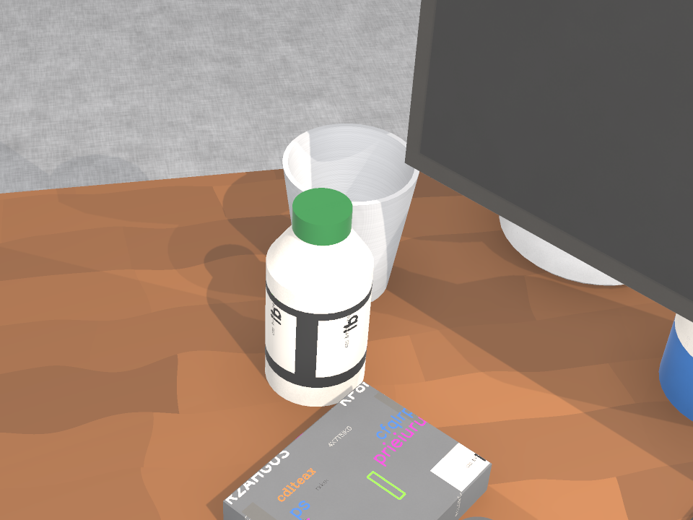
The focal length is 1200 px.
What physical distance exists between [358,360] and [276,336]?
48 millimetres

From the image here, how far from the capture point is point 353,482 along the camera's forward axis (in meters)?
0.586

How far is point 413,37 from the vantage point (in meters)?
2.407

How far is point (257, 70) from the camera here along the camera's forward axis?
228.7 centimetres

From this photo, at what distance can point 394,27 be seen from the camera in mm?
2434

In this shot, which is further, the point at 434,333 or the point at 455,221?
the point at 455,221

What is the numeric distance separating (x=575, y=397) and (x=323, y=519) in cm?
17.6

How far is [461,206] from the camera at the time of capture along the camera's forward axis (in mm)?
792

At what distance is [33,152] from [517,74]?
5.421ft

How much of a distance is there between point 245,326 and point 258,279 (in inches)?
1.63

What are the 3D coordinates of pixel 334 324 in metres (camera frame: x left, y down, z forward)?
(0.006, 0.033, 0.614)

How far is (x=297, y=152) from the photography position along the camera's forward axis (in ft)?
2.273

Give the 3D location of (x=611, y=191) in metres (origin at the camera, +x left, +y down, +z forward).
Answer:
(-0.114, -0.030, 0.519)

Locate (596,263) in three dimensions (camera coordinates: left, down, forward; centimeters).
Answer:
(-11.3, 0.2, 54.6)

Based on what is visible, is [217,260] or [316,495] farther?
[217,260]

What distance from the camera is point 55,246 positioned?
29.18 inches

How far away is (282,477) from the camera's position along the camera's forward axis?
23.10 inches

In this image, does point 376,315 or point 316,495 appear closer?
point 316,495

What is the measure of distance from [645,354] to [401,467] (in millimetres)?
184

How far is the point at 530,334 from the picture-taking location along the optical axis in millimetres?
704

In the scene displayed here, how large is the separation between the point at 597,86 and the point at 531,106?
0.037 meters

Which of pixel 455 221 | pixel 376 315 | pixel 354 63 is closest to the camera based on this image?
pixel 376 315

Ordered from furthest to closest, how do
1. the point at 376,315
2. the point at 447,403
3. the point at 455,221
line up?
the point at 455,221 → the point at 376,315 → the point at 447,403
